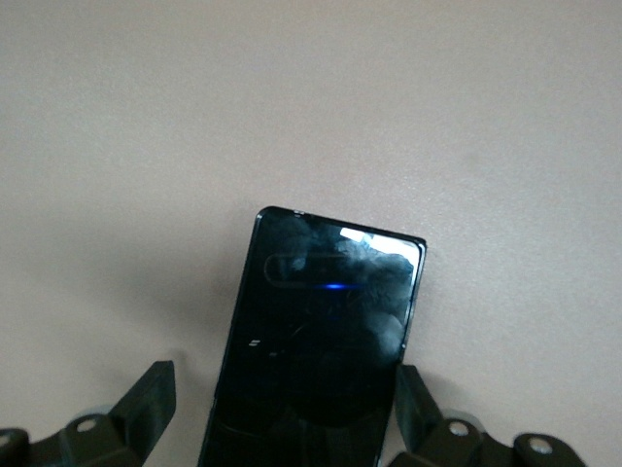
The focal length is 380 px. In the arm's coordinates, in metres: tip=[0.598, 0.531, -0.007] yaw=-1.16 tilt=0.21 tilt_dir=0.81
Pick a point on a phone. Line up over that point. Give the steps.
Phone: pixel (316, 344)
Going straight down, the gripper lands at: (288, 372)
Offset right in the image ≈ 0.014 m
Offset up in the image ≈ 0.015 m
Image right, in the arm's axes = (cos(yaw), sin(yaw)) = (cos(-1.16), sin(-1.16)) = (0.399, -0.917)
Image up, in the arm's axes = (-sin(yaw), cos(yaw)) = (0.917, 0.399)
Move = offset right · image right + offset up · image up = 0.014 · (0.399, -0.917) + 0.015 · (0.917, 0.399) = (0.019, -0.007) m
Target = tip + move = (0.598, 0.531) + (0.019, -0.007) = (0.617, 0.524) m
Distance to move = √(0.019² + (-0.007)²) = 0.02025 m
Already lined up (within 0.02 m)? 0.02025 ≥ 0.02, so no
